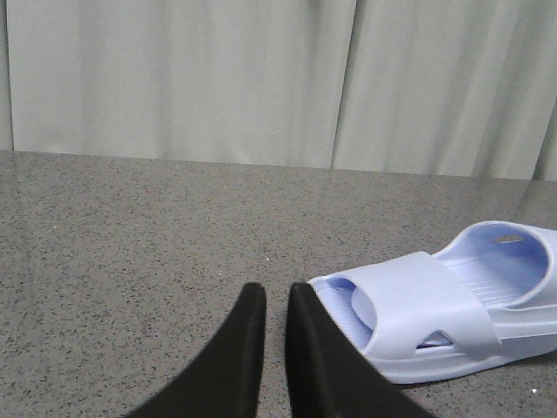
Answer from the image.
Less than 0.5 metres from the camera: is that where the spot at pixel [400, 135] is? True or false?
false
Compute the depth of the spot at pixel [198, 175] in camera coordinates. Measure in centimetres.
57.0 centimetres, roughly.
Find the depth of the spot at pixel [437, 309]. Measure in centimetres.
Roughly 29.1 centimetres from the viewpoint.
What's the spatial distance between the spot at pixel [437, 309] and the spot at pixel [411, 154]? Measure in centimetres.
About 45.2 centimetres apart.
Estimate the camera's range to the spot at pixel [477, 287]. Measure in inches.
Approximately 13.7 inches.
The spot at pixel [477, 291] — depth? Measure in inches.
I'd say 13.5 inches.
